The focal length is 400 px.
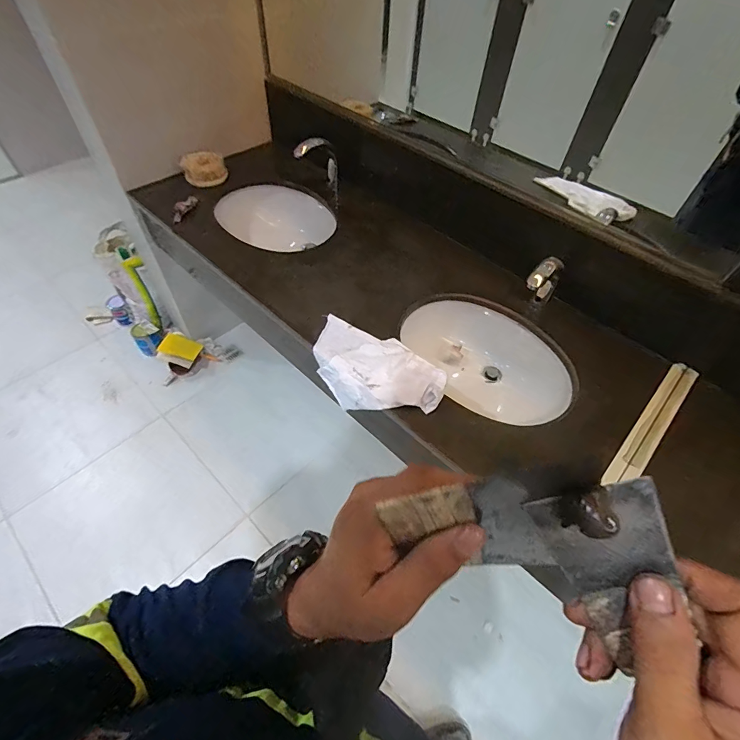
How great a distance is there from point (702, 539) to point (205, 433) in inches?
71.72

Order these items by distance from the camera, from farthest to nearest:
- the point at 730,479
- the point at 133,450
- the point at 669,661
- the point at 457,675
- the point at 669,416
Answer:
the point at 133,450 > the point at 457,675 > the point at 730,479 > the point at 669,416 > the point at 669,661

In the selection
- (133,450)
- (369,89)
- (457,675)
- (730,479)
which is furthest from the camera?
(369,89)

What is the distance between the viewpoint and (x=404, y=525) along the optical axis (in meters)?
0.20

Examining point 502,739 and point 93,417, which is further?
point 93,417

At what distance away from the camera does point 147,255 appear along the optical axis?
1663 mm

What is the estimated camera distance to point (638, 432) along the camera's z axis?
844 mm

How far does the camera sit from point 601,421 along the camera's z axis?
0.88 metres

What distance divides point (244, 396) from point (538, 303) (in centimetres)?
138.8

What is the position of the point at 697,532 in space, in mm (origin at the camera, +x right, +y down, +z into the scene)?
(916, 454, 1127)

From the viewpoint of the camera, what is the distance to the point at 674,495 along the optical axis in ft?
3.81

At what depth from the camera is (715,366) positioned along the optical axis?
108.3 centimetres

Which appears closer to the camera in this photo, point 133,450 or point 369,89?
point 133,450

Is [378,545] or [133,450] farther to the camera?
[133,450]

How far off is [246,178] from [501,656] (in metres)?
1.79

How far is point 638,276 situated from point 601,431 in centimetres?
56.7

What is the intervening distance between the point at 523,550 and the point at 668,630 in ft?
0.23

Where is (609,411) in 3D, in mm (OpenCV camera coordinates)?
(535, 93, 900)

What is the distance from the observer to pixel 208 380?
1902mm

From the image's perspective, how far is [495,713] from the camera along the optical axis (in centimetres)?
120.4

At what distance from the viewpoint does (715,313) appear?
1054 millimetres

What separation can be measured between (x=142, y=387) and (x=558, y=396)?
1.68 meters

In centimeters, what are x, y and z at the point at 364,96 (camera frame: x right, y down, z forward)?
(-2.6, -131.6, 193.6)
